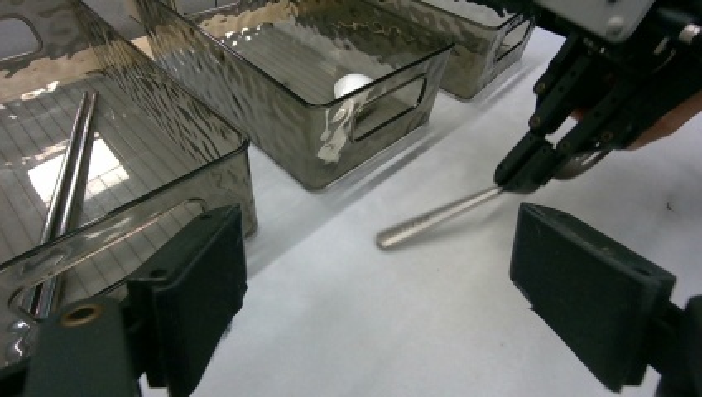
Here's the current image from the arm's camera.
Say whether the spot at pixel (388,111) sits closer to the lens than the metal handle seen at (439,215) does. Nope
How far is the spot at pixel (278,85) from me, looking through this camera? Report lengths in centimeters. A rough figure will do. 23 cm
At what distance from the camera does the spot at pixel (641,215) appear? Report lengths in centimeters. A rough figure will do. 29 cm
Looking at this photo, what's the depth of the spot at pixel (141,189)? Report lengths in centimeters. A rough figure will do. 25 cm
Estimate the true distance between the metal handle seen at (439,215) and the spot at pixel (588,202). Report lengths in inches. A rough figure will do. 5 in
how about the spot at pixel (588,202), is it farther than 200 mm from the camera Yep
